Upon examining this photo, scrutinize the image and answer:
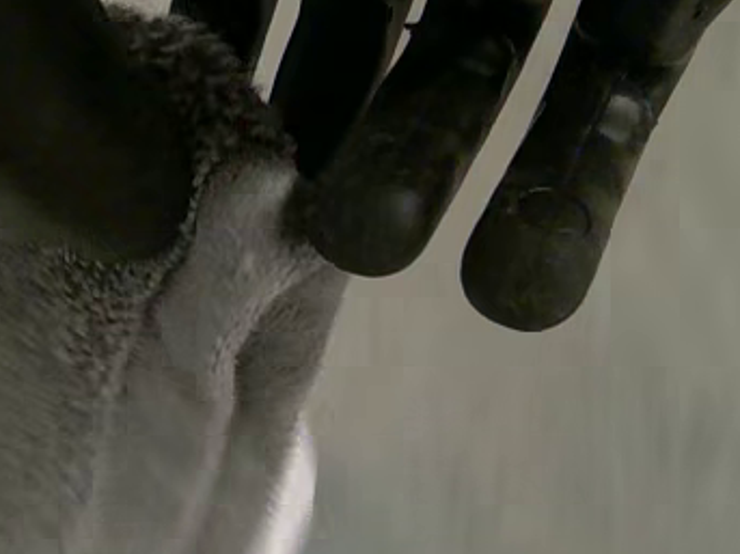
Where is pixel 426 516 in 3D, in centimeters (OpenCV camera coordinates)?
(4.3, 18.6, 66.3)

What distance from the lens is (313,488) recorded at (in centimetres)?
67.1

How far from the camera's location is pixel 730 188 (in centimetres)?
57.7

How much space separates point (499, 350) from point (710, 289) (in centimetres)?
14.2

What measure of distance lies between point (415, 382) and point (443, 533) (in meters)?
0.13

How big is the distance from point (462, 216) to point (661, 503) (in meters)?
0.25

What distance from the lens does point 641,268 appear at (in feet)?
1.96

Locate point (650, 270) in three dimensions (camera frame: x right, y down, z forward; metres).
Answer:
(0.185, -0.003, 0.596)

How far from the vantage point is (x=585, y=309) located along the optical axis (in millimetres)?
608

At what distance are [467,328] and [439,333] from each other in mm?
20

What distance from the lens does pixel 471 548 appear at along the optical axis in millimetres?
663

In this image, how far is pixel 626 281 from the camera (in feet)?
1.97

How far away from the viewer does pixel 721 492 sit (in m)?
0.62

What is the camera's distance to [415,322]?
2.059ft

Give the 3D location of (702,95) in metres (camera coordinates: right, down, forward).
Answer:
(0.205, -0.112, 0.566)

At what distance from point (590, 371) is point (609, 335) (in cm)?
2.9

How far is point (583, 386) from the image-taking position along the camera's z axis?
621 mm
